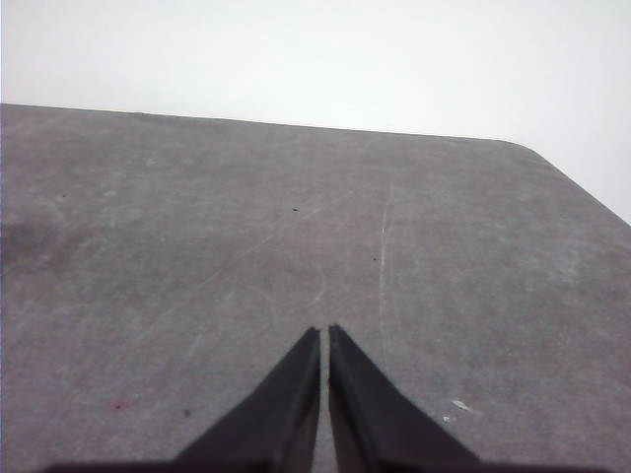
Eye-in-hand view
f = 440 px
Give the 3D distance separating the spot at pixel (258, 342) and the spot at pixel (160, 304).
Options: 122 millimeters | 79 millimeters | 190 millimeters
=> 79 millimeters
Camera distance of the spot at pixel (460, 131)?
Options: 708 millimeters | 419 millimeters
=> 708 millimeters
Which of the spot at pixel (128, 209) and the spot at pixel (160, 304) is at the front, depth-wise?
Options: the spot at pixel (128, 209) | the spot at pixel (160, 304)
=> the spot at pixel (160, 304)
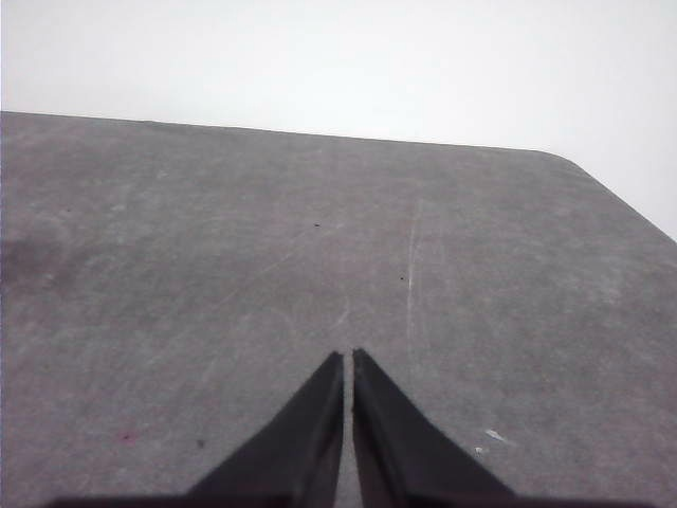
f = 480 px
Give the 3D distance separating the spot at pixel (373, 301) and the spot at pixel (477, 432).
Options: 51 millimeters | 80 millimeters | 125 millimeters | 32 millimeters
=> 125 millimeters
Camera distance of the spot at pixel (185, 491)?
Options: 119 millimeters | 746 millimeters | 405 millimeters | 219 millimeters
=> 219 millimeters
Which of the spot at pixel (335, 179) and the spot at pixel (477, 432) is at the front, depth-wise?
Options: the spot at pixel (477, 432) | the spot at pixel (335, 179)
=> the spot at pixel (477, 432)
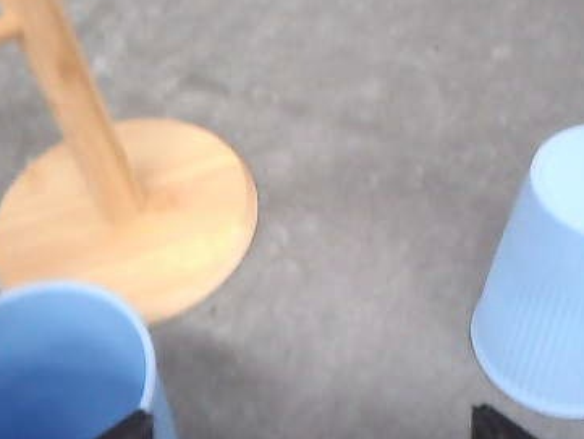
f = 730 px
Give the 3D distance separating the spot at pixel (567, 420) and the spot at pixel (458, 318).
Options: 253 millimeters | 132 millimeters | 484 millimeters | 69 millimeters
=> 69 millimeters
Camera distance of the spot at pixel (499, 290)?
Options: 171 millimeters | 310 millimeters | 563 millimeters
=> 310 millimeters
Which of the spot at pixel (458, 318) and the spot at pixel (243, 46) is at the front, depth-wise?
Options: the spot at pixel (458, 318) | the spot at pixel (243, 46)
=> the spot at pixel (458, 318)
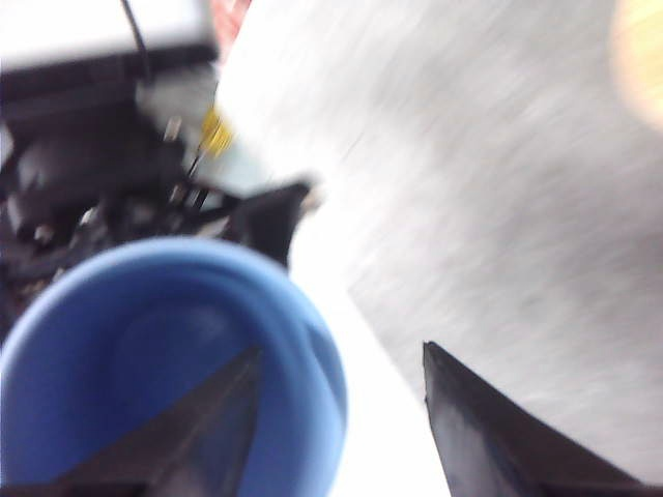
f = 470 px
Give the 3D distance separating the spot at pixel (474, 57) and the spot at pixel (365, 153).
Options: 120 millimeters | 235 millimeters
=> 120 millimeters
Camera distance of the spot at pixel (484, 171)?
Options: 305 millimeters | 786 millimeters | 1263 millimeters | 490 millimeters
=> 305 millimeters
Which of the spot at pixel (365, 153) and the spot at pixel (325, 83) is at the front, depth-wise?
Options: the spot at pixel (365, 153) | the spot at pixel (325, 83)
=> the spot at pixel (365, 153)
